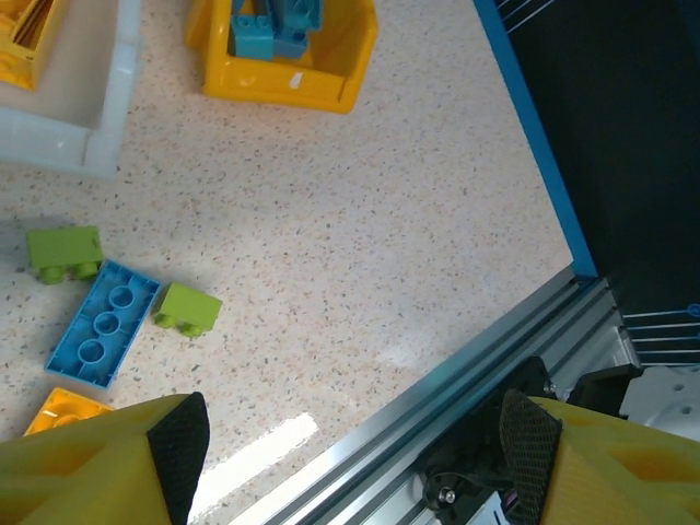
> Viewed in portrait after a clockwise quarter-turn, does the lime green lego at 59,251 lie toward the bottom or top?
A: bottom B: top
B: top
> Would you agree or disagree that, from the camera's view, the blue brick at 91,350 is not on the gripper's right?
A: disagree B: agree
B: agree
> Viewing this photo on a small screen that starts at the top and scrolls down, which of the blue brick at 91,350 or the lime green lego at 59,251 comes into view first?
A: the lime green lego B: the blue brick
A: the lime green lego
